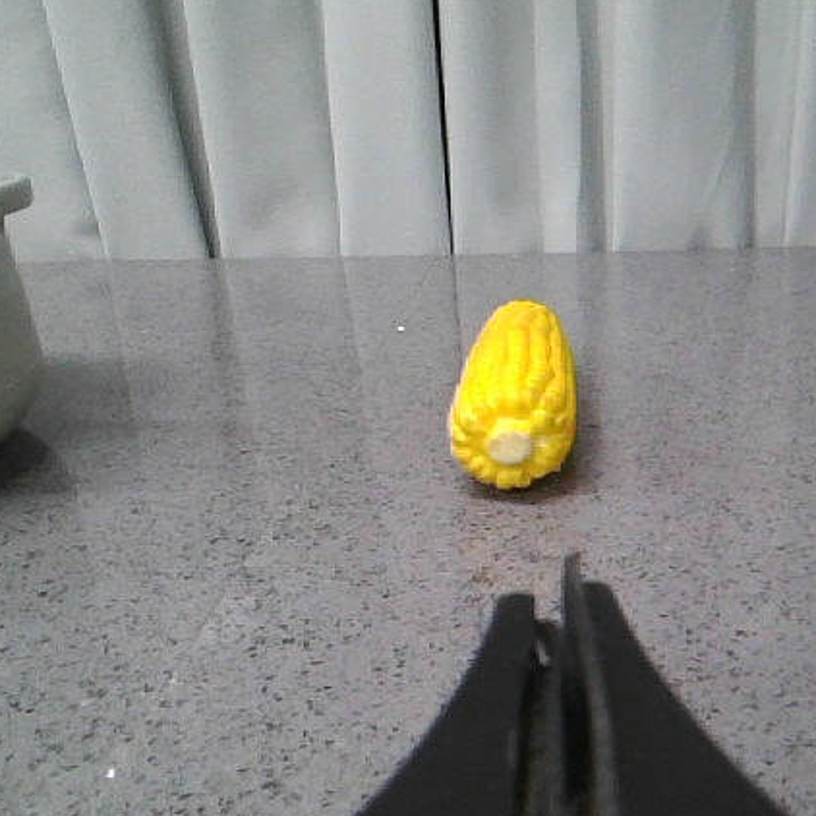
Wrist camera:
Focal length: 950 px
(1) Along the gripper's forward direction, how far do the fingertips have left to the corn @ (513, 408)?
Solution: The forward offset of the corn @ (513, 408) from the gripper's fingertips along the gripper's pointing direction is 9.3 in.
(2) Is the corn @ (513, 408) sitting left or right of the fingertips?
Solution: In this image, the corn @ (513, 408) sits on the gripper's left.
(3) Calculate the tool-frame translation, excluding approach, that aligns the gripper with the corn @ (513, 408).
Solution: To center the corn @ (513, 408) on the tool axis, the gripper moves 0.6 in left and 2.3 in down.
